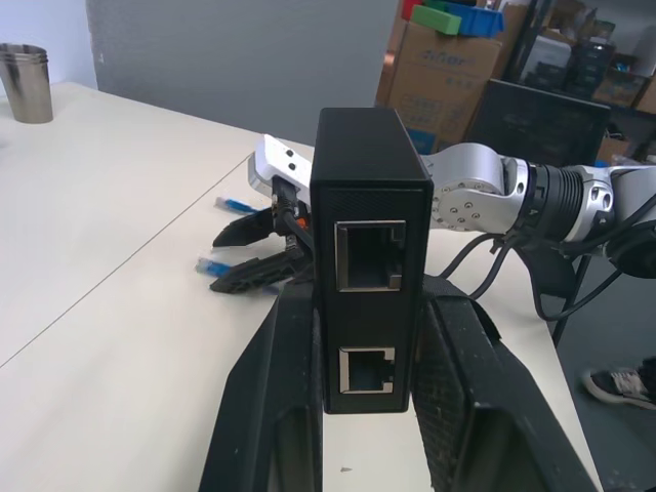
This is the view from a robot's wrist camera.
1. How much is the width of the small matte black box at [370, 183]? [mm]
Approx. 20 mm.
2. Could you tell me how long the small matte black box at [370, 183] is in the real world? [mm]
Approx. 75 mm.
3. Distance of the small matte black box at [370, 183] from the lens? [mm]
Approx. 69 mm.
